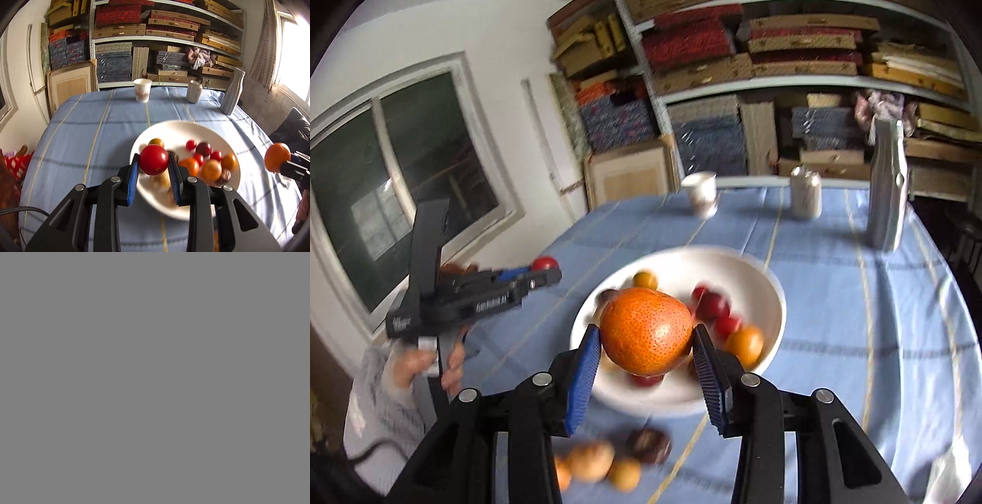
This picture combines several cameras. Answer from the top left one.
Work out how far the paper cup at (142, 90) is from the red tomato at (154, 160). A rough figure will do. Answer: ~381 mm
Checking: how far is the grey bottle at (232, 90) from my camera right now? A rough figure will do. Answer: ~400 mm
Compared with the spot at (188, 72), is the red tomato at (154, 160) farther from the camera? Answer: no
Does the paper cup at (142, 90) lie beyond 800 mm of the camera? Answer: no
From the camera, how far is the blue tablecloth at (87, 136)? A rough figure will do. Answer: ~311 mm
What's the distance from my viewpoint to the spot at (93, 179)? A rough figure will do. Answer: ~217 mm
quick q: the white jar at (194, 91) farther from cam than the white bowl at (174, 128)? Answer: yes
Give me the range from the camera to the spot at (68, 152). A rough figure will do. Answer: ~255 mm
